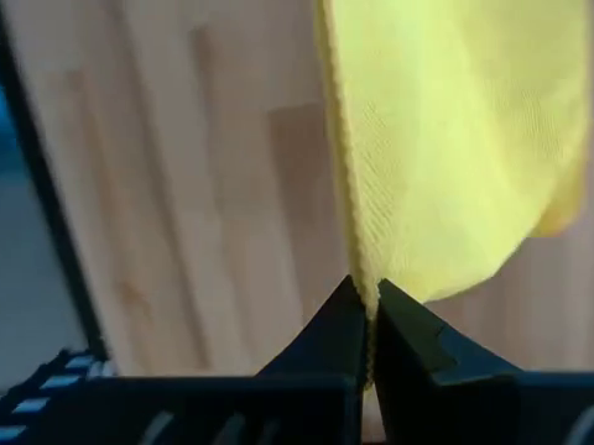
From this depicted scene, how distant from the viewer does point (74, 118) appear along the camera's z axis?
32.3cm

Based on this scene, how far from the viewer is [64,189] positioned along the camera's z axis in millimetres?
343

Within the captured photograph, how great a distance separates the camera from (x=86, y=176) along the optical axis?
33.6cm

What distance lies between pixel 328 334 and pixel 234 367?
1.068 ft

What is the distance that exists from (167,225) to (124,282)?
0.229 feet

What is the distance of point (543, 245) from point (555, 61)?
0.439ft

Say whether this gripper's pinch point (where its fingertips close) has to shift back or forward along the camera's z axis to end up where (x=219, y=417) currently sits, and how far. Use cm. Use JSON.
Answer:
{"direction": "back", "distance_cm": 7.2}

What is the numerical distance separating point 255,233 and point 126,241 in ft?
0.365

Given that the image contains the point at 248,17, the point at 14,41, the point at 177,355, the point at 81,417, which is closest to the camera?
the point at 81,417

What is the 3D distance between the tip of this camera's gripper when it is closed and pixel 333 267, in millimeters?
219

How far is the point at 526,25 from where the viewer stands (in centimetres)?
24.4

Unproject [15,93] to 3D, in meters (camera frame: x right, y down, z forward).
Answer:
(-0.216, -0.100, 0.326)

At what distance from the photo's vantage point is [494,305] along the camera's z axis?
0.313m

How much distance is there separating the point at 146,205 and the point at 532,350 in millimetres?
342

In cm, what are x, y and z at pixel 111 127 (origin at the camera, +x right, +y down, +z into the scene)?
(-14.2, -7.3, 32.1)

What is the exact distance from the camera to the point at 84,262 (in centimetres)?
36.0

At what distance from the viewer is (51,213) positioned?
1.156 feet

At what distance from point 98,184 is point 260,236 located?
0.138 m

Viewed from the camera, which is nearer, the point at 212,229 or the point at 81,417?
the point at 81,417

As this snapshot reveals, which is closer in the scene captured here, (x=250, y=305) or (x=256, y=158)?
(x=256, y=158)

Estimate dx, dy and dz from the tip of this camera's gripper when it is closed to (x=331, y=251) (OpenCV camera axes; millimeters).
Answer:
(8, 5, 214)

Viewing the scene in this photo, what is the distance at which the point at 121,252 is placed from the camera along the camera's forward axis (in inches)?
13.86

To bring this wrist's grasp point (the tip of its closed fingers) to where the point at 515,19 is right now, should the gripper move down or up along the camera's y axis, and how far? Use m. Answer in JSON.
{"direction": "up", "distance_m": 0.149}

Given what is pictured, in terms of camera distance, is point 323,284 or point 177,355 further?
point 177,355

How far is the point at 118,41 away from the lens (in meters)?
0.301

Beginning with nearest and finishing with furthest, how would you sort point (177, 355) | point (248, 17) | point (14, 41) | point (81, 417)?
1. point (81, 417)
2. point (248, 17)
3. point (14, 41)
4. point (177, 355)

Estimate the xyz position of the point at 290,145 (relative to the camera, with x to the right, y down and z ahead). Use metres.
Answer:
(-0.004, -0.058, 0.303)
